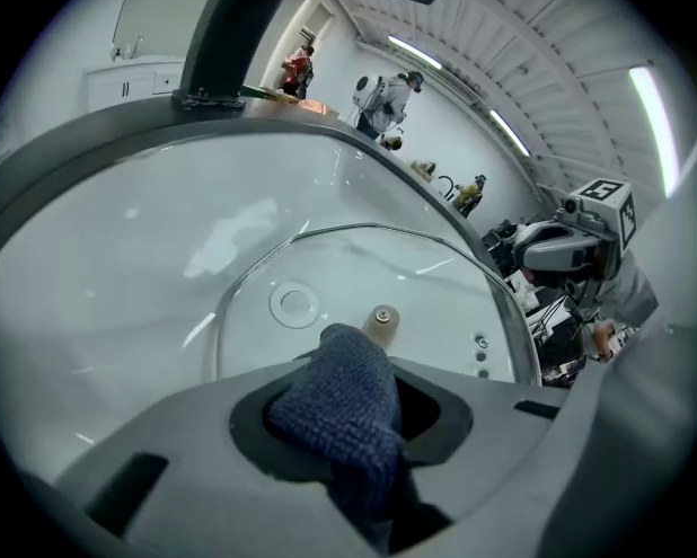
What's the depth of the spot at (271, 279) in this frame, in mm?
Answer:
184
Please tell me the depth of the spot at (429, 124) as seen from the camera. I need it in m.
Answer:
2.965
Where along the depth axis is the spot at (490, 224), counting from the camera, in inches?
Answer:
154.1
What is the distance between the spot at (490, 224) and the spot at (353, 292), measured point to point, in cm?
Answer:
567.3
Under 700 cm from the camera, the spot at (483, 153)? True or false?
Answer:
true
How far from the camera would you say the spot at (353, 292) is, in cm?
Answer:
24.2
